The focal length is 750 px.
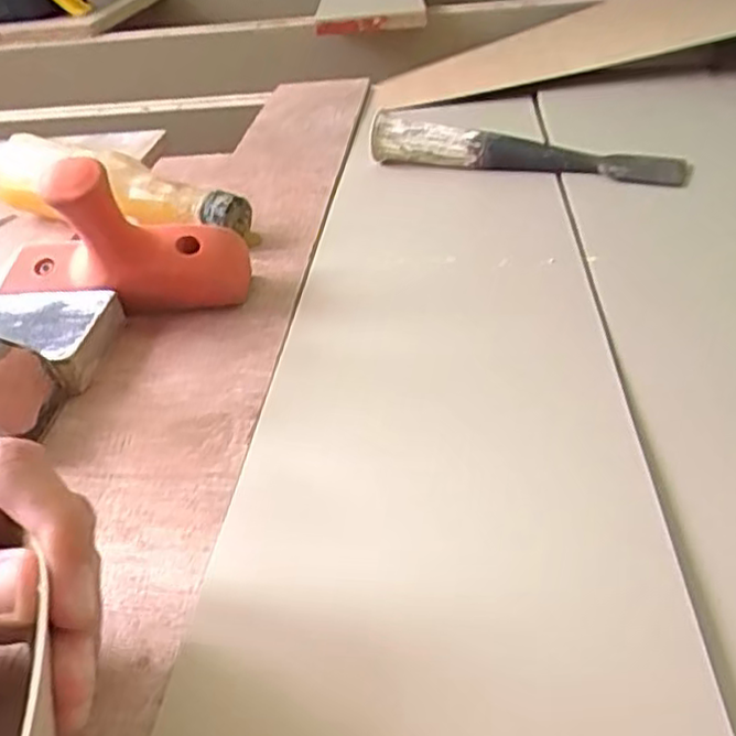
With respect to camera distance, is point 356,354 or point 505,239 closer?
point 356,354

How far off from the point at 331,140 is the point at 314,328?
292 millimetres

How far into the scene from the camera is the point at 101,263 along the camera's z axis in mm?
372

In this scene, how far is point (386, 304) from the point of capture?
38.3cm

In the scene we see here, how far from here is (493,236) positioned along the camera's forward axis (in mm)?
428

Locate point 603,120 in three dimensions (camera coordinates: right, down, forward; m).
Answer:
(0.205, -0.216, 0.656)

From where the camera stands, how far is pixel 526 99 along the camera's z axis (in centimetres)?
65.6

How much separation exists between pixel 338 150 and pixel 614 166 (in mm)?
211

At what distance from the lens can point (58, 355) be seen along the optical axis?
0.34 meters

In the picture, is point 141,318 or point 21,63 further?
point 21,63

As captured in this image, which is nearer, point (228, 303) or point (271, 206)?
point (228, 303)

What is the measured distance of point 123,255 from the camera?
1.211 feet

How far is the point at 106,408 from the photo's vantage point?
0.33 meters

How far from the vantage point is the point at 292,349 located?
0.35 meters

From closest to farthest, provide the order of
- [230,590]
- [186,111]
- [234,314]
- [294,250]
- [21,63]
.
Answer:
1. [230,590]
2. [234,314]
3. [294,250]
4. [186,111]
5. [21,63]

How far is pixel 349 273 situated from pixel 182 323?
9.3 cm

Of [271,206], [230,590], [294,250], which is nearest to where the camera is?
[230,590]

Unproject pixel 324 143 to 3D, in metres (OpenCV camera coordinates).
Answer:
(-0.035, -0.180, 0.603)

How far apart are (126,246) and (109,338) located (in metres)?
0.05

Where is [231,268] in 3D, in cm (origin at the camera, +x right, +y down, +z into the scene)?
(-6.9, -5.1, 38.3)

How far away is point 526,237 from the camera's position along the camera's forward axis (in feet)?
1.38

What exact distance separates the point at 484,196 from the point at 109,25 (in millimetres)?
916

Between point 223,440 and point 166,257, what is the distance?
4.50 inches
